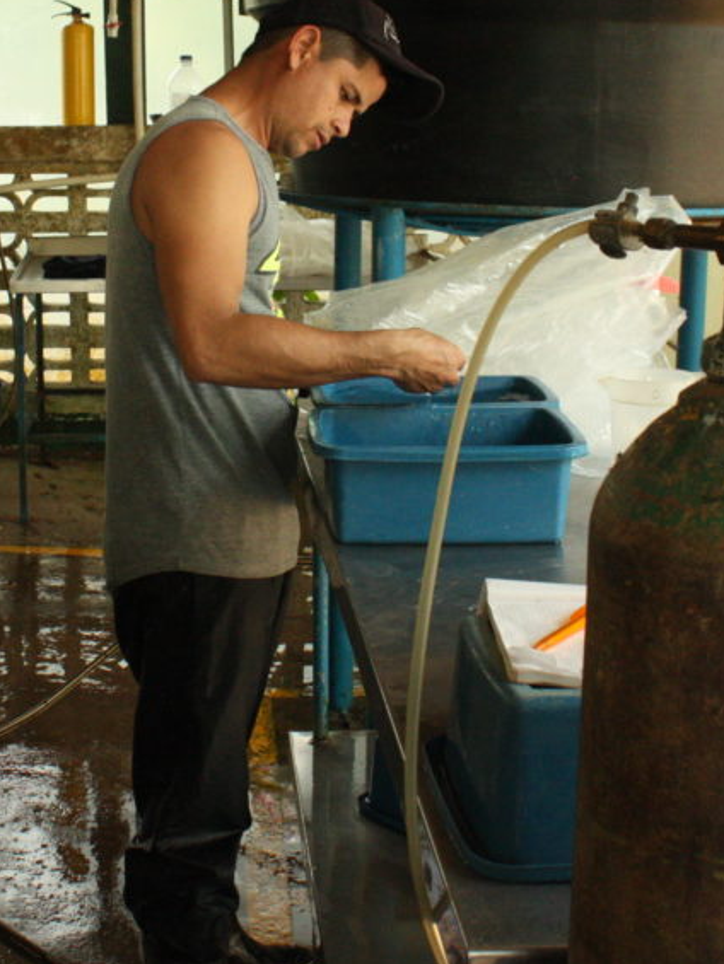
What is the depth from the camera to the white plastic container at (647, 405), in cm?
235.5
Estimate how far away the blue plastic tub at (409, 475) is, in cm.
190.5
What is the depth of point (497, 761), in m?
1.190
